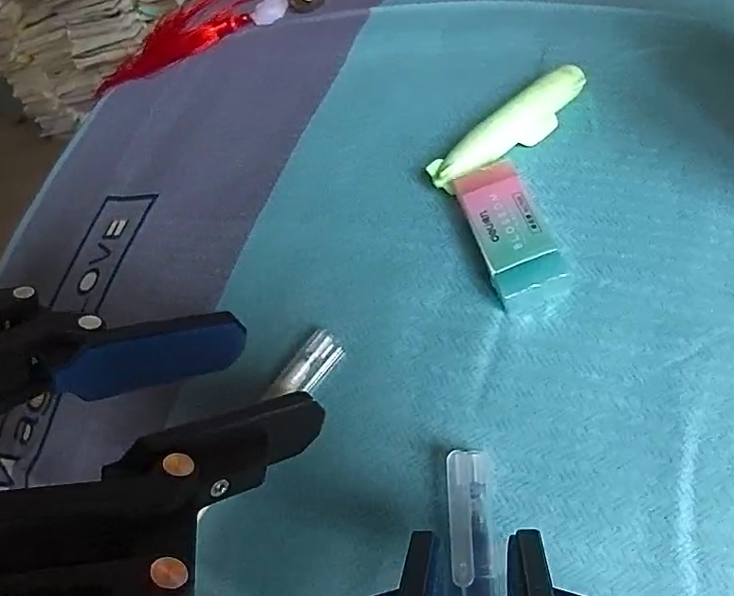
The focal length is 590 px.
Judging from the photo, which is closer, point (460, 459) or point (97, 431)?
point (460, 459)

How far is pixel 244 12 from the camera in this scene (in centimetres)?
29.9

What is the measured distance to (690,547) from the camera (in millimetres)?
112

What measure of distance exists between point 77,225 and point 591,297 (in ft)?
0.777

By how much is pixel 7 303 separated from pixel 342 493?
113 millimetres

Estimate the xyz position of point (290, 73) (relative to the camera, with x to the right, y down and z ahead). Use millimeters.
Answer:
(-38, -104, 256)

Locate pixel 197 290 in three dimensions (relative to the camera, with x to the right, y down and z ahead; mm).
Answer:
(-62, -4, 210)

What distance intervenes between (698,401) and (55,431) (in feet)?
0.739

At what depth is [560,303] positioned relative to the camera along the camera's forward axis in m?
0.156

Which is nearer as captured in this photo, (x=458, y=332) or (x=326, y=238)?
(x=458, y=332)

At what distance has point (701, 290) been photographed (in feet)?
0.468

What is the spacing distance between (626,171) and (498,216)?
0.047m

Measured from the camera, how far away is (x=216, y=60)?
0.290 m

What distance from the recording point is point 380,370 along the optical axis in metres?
0.166

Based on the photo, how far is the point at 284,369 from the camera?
7.06 inches

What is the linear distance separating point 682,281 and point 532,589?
101 millimetres

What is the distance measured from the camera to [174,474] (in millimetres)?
114

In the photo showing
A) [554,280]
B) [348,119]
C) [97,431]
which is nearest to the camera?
[554,280]

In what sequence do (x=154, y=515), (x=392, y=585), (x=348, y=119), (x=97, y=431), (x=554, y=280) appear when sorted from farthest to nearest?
(x=348, y=119)
(x=97, y=431)
(x=554, y=280)
(x=392, y=585)
(x=154, y=515)

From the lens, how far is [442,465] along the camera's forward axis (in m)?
0.146

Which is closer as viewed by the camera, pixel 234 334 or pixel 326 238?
pixel 234 334

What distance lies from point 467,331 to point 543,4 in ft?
0.512

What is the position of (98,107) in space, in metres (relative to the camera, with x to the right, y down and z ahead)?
(-0.168, -0.121, 0.321)
